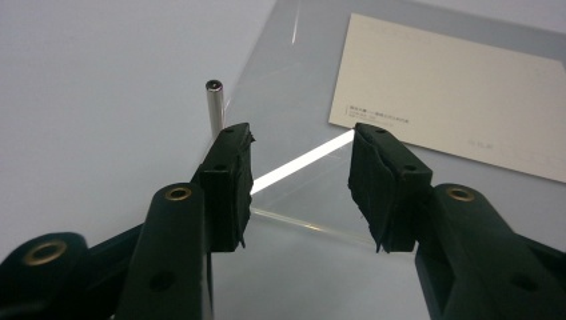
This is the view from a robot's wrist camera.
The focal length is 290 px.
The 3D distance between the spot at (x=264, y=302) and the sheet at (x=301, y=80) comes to 14.5cm.
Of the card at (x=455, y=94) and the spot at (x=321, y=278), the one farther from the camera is the card at (x=455, y=94).
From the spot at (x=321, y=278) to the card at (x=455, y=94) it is 17.3cm.
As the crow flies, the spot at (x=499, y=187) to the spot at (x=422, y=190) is 13.4cm.
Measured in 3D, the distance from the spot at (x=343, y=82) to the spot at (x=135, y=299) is 19.4cm.
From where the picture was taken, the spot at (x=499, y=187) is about 17.4cm away.
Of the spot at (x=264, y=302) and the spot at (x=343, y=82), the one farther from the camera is the spot at (x=343, y=82).
